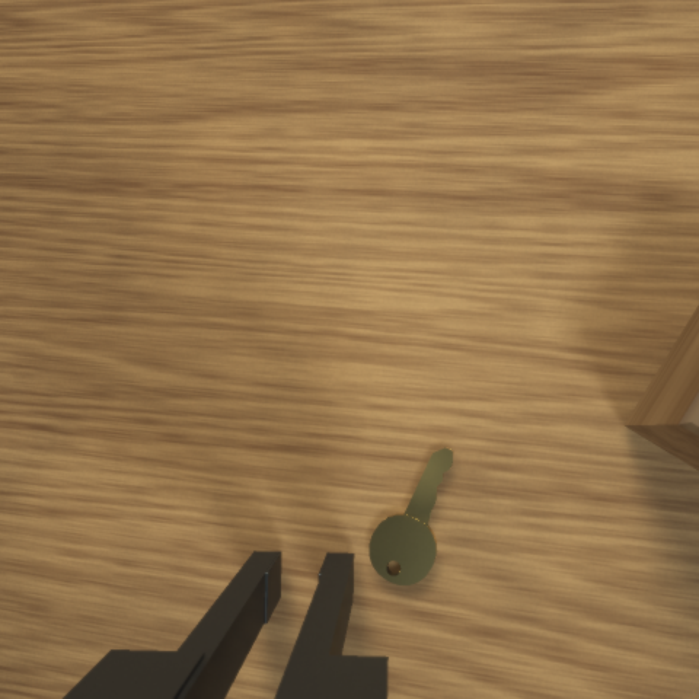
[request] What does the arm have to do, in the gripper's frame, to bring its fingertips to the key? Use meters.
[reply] The fingertips need to go 0.030 m right, 0.014 m up and 0.003 m back.
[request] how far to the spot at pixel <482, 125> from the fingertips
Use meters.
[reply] 0.141 m in a straight line.
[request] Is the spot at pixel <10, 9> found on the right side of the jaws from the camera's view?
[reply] No
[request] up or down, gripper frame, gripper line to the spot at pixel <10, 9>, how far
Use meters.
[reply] Just 0.185 m up.
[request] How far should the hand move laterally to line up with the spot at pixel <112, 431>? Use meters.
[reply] 0.062 m left or so.
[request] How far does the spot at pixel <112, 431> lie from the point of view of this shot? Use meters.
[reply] The depth is 0.178 m.
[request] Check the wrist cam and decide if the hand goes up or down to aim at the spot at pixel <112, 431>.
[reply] The answer is up.
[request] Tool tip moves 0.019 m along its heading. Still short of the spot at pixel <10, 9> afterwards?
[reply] Yes
